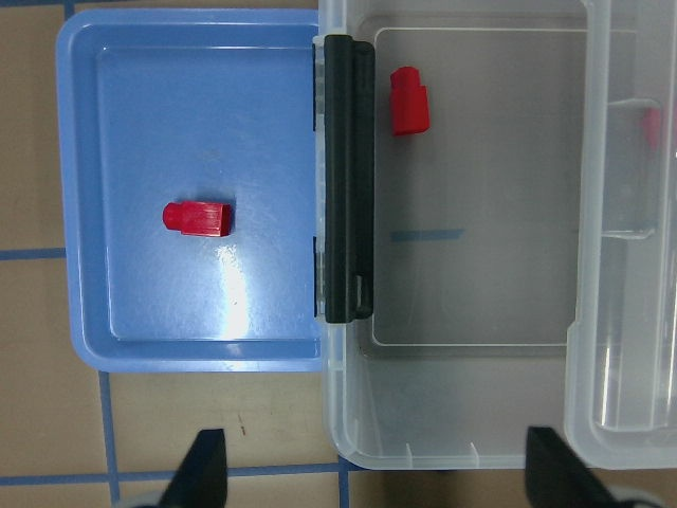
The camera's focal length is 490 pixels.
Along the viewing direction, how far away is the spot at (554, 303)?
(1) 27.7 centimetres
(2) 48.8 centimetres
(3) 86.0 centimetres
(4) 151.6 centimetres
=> (2) 48.8 centimetres
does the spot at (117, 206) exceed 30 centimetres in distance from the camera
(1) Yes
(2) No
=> (1) Yes
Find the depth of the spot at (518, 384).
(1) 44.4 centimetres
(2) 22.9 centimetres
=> (1) 44.4 centimetres
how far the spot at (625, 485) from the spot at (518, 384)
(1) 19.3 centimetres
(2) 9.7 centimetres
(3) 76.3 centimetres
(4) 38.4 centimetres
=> (1) 19.3 centimetres
